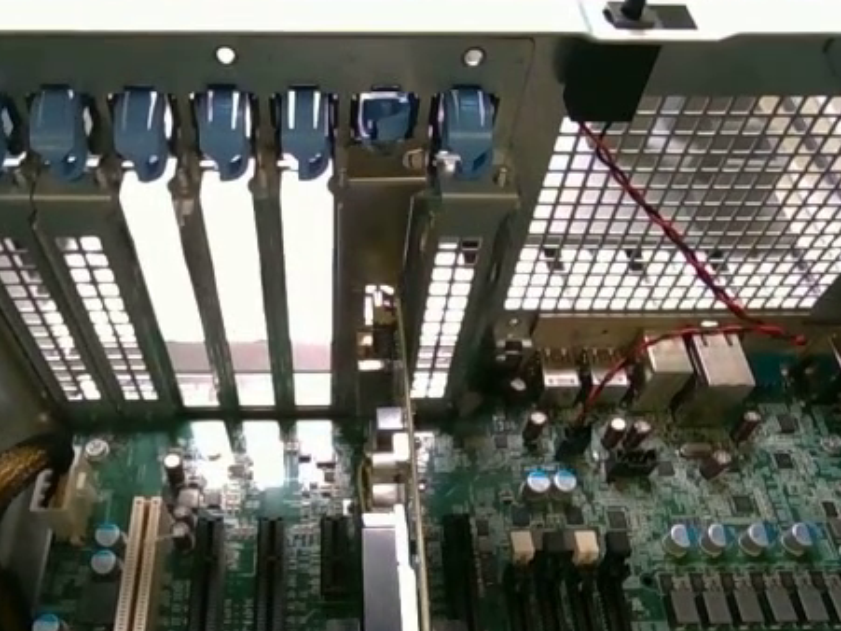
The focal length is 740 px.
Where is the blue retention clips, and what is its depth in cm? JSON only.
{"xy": [224, 129], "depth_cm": 17.6}
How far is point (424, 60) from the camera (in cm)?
16.5
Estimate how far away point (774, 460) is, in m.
0.267
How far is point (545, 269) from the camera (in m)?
0.237
